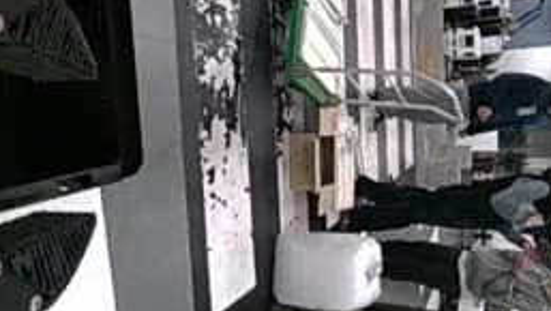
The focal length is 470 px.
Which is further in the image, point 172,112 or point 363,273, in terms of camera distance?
point 363,273

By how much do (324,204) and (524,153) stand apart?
11.186 m

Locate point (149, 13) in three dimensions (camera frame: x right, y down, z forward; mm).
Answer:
(-465, -520, 1667)

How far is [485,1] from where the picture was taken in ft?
29.683

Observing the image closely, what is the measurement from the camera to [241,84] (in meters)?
2.269

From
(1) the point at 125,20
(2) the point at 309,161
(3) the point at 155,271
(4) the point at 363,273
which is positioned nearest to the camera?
(1) the point at 125,20

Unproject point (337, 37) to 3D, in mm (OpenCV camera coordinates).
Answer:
(381, -737, 2914)

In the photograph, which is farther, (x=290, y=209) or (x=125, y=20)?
(x=290, y=209)

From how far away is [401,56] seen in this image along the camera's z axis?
5.726m

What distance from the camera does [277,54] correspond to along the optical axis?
8.640 feet

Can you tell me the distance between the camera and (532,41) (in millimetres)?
11718

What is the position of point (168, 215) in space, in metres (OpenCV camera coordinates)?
(-0.420, 0.233, 1.793)

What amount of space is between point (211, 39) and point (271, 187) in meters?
0.905

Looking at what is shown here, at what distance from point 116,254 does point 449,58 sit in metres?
8.380

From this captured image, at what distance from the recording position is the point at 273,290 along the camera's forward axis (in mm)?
2540

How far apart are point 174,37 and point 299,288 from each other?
1.428m

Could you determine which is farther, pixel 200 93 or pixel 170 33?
pixel 200 93

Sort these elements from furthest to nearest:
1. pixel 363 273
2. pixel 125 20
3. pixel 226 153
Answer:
pixel 363 273, pixel 226 153, pixel 125 20

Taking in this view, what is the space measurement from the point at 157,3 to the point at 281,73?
3.597ft

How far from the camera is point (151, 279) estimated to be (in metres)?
1.701

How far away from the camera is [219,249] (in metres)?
2.104

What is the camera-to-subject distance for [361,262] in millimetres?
2405

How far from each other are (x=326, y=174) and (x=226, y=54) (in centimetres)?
110.5
